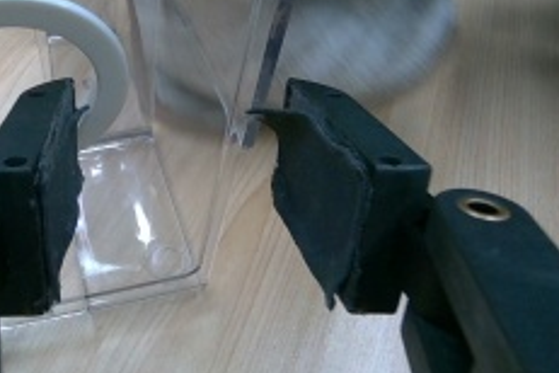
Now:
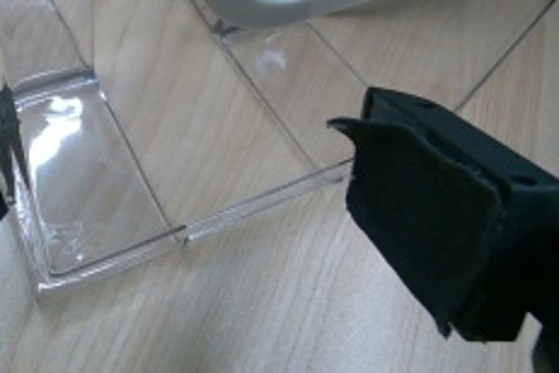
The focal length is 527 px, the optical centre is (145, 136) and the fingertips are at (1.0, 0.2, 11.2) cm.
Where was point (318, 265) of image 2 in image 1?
[125, 358]
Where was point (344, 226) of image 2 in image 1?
[156, 321]
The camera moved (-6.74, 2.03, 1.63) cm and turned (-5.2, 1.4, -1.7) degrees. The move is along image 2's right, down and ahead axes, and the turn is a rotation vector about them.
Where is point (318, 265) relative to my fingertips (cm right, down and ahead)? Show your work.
In image 1: (125, 358)
Lens distortion: small
With the camera's turn undone = (125, 358) rotated by (5.2, -1.4, 1.7) degrees = (107, 303)
Shift in x = 107 - 318 = -211 px
Pixels from centre = 107 - 145 = -38 px
Depth = (focal length · move right - pixels from centre · move ahead) / shift = (527 · (-6.74) - (-38) · 1.63) / (-211) = (-3551.98 - (-61.94)) / (-211) = -3490.04 / (-211) = 16.5 cm
Right of the camera = (x - centre x) · depth / focal length = (318 - 145) · 16.5 / 527 = 5.4 cm
Down from the camera = (y - centre y) · depth / focal length = (265 - 136) · 16.5 / 527 = 4.0 cm
Offset = (right, down, depth) - fingertips = (5.4, 4.0, 16.5) - (1.0, 0.2, 11.2) = (4.4, 3.8, 5.3) cm
Between the fingers? no
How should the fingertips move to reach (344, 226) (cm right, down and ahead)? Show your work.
In image 1: (156, 321)
Lens distortion: small
With the camera's turn undone = (156, 321) rotated by (5.2, -1.4, 1.7) degrees = (138, 269)
Shift in x = 138 - 344 = -206 px
Pixels from centre = 138 - 145 = -7 px
Depth = (focal length · move right - pixels from centre · move ahead) / shift = (527 · (-6.74) - (-7) · 1.63) / (-206) = (-3551.98 - (-11.41)) / (-206) = -3540.57 / (-206) = 17.2 cm
Right of the camera = (x - centre x) · depth / focal length = (344 - 145) · 17.2 / 527 = 6.5 cm
Down from the camera = (y - centre y) · depth / focal length = (226 - 136) · 17.2 / 527 = 2.9 cm
Offset = (right, down, depth) - fingertips = (6.5, 2.9, 17.2) - (1.0, 0.2, 11.2) = (5.5, 2.7, 6.0) cm
Between the fingers? no
